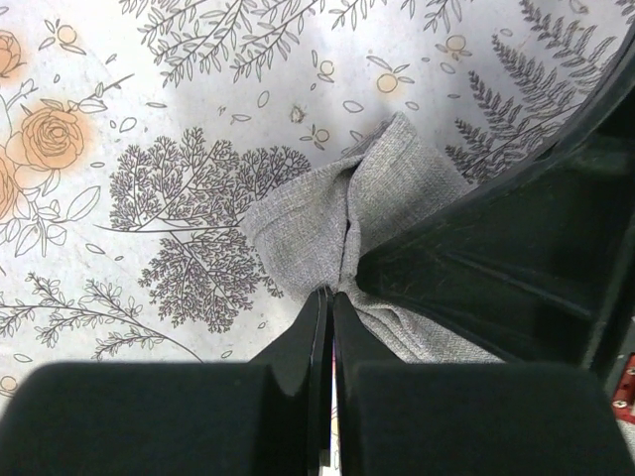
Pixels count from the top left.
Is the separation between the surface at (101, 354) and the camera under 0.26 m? yes
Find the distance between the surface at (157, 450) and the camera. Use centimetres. roughly 3.0 cm
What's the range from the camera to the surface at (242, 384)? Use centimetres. roughly 3.4 cm
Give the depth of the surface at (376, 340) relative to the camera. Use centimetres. roughly 9.5 cm
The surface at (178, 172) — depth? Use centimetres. roughly 18.9 cm
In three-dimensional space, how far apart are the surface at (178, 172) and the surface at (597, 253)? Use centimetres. roughly 16.0 cm
